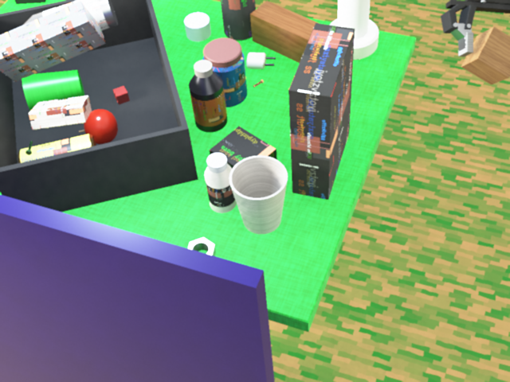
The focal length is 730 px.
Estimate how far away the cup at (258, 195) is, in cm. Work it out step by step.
Real span ≈ 11.9 cm
Opposite edges: (258, 156), (258, 233)
Span in pixels = 233 - 156 = 77 px
Distance = focal length × real span / span in pixels = 730 × 11.9 / 77 = 112.8 cm
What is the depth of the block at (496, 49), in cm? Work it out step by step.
Real span ≈ 5.5 cm
Opposite edges: (481, 78), (505, 33)
Span in pixels = √((505 - 481)² + (78 - 33)²) = 51 px
Distance = focal length × real span / span in pixels = 730 × 5.5 / 51 = 78.7 cm
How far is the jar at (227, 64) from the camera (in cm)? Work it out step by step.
Real span ≈ 11.9 cm
Opposite edges: (215, 39), (244, 99)
Span in pixels = √((244 - 215)² + (99 - 39)²) = 67 px
Distance = focal length × real span / span in pixels = 730 × 11.9 / 67 = 129.7 cm
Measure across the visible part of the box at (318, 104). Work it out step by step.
Real span ≈ 26.9 cm
Opposite edges: (314, 197), (323, 23)
Span in pixels = √((323 - 314)² + (197 - 23)²) = 174 px
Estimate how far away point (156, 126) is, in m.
1.28
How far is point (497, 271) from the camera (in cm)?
185.9
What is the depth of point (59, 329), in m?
0.90
